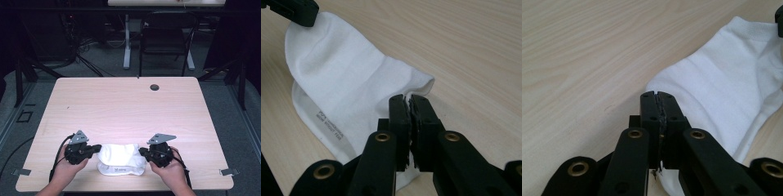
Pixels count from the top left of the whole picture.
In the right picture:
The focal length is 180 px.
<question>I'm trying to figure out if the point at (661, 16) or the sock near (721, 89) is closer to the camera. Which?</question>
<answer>the sock near (721, 89)</answer>
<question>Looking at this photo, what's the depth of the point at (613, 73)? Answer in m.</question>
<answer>0.197 meters</answer>
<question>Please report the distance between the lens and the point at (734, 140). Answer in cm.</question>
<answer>17.2 centimeters</answer>
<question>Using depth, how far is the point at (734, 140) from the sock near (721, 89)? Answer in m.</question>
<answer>0.056 meters</answer>
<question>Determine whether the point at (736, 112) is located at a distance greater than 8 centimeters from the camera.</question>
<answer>yes</answer>
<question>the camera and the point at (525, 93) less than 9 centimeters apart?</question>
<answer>no</answer>
